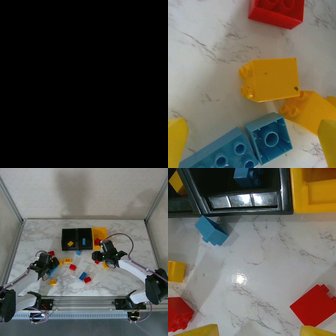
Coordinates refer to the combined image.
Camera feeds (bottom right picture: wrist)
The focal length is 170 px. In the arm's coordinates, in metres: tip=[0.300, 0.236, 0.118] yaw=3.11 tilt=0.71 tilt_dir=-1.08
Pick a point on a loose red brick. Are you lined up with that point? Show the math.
Loose red brick: pixel (315, 304)
Where the gripper would land if it went straight down: (296, 316)
Gap right in the image ~ 0.022 m
Gap up in the image ~ 0.014 m
Image right, in the arm's axes = (cos(yaw), sin(yaw)) = (cos(3.11), sin(3.11)) = (-1.000, 0.032)
Image up, in the arm's axes = (-sin(yaw), cos(yaw)) = (-0.032, -1.000)
Move = gap right * image right + gap up * image up = 0.022 * (-1.000, 0.032) + 0.014 * (-0.032, -1.000) = (-0.022, -0.013) m
Goal = tip + move = (0.300, 0.236) + (-0.022, -0.013) = (0.278, 0.223) m
Length of the move = sqrt((-0.022)**2 + (-0.013)**2) = 0.026 m
Lined up (within 0.02 m)? 0.026 >= 0.02, so no
